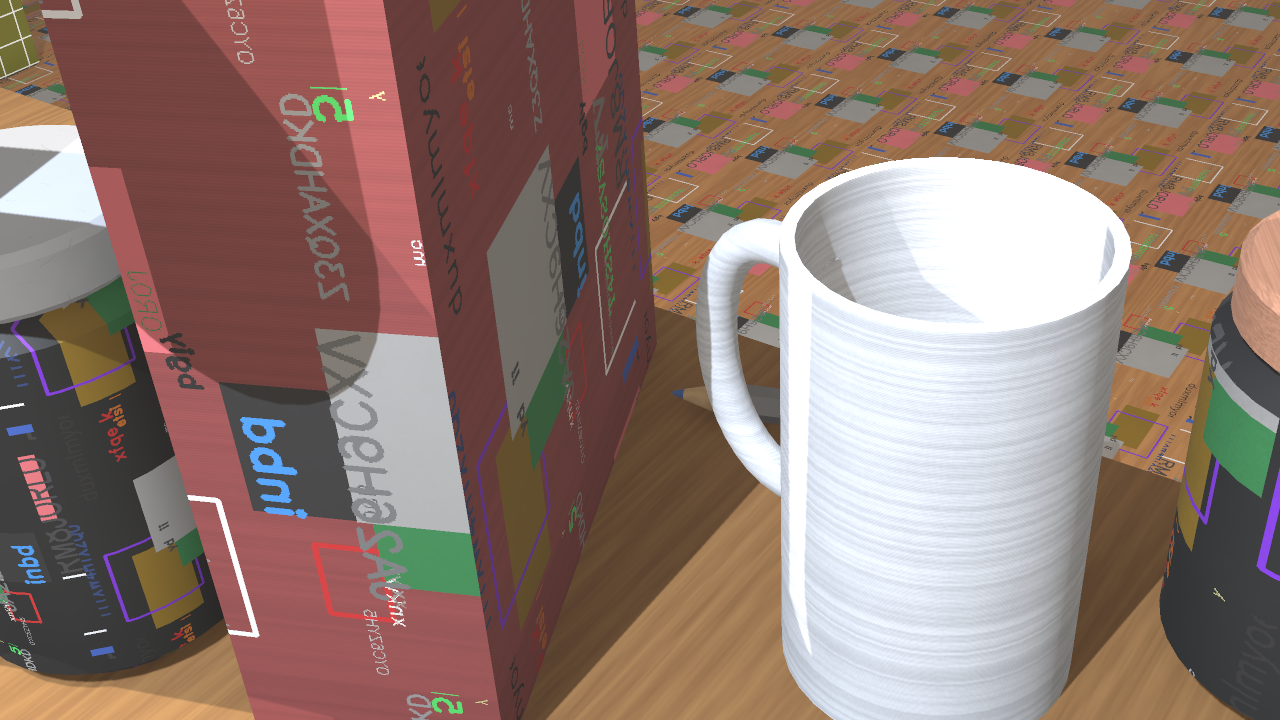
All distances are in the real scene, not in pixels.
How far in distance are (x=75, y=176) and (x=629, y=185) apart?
14.6 centimetres

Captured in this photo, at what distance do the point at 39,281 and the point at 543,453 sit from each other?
0.112 m

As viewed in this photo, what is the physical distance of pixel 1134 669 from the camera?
34.1 centimetres

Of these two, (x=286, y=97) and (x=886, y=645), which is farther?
(x=886, y=645)

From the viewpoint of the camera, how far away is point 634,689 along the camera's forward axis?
34.5cm

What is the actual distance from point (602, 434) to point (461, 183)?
0.449 ft

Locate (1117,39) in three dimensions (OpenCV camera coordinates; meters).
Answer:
(0.689, -0.463, 2.165)

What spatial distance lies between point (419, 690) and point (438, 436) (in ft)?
0.236

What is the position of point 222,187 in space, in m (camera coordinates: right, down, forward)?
(-0.071, -0.030, 0.257)

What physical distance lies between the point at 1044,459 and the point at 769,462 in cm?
9.1

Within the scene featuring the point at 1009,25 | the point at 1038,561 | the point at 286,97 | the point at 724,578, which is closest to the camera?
the point at 286,97

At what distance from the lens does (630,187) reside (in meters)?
0.407

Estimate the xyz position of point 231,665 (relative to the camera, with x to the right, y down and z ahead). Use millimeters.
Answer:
(-98, 73, 359)

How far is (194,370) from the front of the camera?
0.927 ft

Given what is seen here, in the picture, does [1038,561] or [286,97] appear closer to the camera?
[286,97]

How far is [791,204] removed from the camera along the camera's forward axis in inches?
71.80

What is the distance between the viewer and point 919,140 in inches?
76.46

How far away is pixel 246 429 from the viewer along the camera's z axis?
0.288 metres

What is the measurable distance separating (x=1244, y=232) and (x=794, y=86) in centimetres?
65.7

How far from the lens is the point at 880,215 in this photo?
0.320m

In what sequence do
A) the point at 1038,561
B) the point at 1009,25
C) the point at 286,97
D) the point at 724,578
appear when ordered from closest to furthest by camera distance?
the point at 286,97
the point at 1038,561
the point at 724,578
the point at 1009,25

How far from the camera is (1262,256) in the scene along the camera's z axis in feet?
0.958

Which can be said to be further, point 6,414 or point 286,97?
point 6,414
